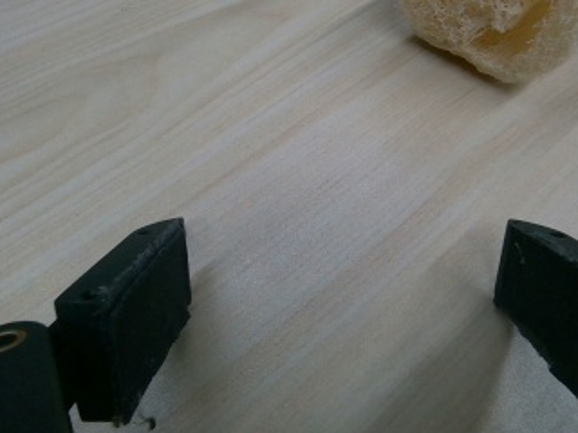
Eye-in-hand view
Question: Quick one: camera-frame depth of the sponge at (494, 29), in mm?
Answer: Around 117 mm.

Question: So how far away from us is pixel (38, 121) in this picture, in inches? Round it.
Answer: Around 5 in.

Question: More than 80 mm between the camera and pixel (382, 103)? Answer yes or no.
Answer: Yes.

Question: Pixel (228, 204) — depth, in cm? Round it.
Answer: Around 12 cm.

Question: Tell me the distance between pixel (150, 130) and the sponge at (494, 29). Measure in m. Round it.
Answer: Around 0.11 m.

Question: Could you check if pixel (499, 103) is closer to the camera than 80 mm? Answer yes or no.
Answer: No.

